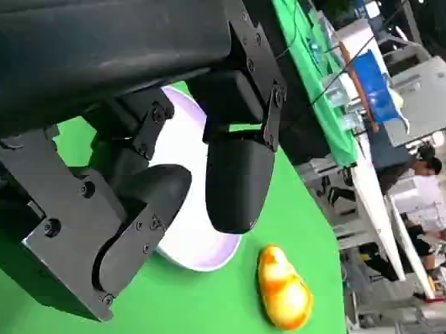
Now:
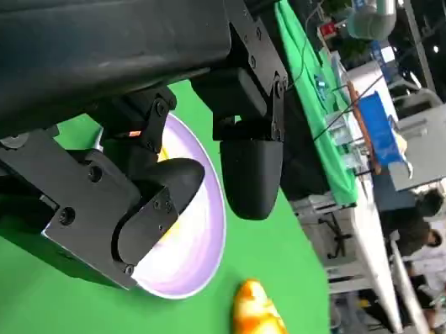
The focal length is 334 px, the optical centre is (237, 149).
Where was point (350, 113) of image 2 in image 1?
[345, 75]
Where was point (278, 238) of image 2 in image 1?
[289, 203]
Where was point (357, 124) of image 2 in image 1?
[353, 85]
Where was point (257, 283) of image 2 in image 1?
[277, 248]
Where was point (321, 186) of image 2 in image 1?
[321, 149]
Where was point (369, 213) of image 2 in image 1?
[367, 171]
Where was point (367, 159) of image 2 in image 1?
[362, 119]
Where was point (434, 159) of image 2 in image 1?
[428, 113]
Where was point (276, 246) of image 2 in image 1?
[288, 212]
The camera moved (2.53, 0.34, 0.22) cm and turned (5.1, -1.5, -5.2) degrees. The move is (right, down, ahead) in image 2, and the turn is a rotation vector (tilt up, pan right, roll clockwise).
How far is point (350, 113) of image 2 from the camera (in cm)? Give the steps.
Match in image 1: (345, 75)
Lens distortion: small
Without the rotation = (345, 75) rotated by (-5.1, 1.5, 5.2) degrees = (358, 115)
Disparity in x = 358 - 350 = 8 px, too small to triangulate
Depth ~ 102.0 cm
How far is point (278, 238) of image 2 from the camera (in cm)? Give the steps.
Match in image 1: (289, 203)
Lens distortion: small
Without the rotation = (289, 203) rotated by (-5.1, 1.5, 5.2) degrees = (292, 239)
Disparity in x = 292 - 278 = 14 px
Pixels from centre = 292 - 237 = 55 px
Depth = (focal length * move right - pixels from centre * move ahead) / disparity = (334 * 2.53 - 55 * 0.22) / 14 = (845.02 - 12.1) / 14 = 832.92 / 14 = 59.5 cm
